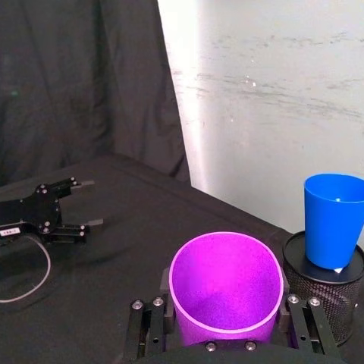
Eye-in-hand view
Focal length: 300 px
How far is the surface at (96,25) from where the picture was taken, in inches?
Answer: 31.0 inches.
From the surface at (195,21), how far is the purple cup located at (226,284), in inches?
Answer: 34.8 inches.
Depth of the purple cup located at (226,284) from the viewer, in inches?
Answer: 6.6 inches.
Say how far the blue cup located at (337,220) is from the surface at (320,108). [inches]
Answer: 18.9 inches.
